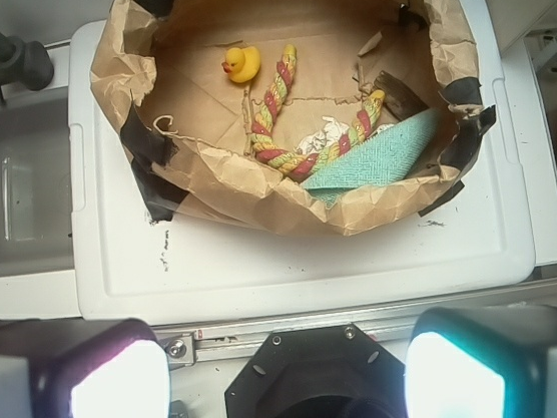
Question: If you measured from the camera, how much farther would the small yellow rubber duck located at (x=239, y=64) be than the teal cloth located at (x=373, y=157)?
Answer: Something like 0.050 m.

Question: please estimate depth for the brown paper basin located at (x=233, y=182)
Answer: The depth is 0.188 m.

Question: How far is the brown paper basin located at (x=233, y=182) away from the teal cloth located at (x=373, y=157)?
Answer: The distance is about 0.123 m.

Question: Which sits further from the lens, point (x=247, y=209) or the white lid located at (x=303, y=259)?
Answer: The white lid located at (x=303, y=259) is further away.

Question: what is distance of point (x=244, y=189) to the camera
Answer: 0.188 m.

